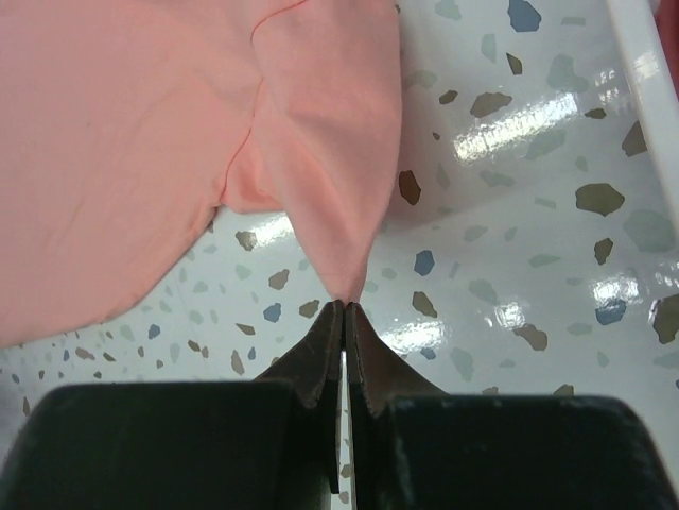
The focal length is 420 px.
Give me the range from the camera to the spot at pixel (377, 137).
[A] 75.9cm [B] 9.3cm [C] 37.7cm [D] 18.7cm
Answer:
[D]
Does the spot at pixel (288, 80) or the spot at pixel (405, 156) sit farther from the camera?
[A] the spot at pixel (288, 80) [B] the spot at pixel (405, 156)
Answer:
[B]
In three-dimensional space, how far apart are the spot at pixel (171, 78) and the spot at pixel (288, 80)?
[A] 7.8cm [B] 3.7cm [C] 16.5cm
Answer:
[C]
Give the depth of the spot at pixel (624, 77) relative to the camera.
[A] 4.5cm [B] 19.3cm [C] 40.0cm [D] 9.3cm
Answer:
[B]
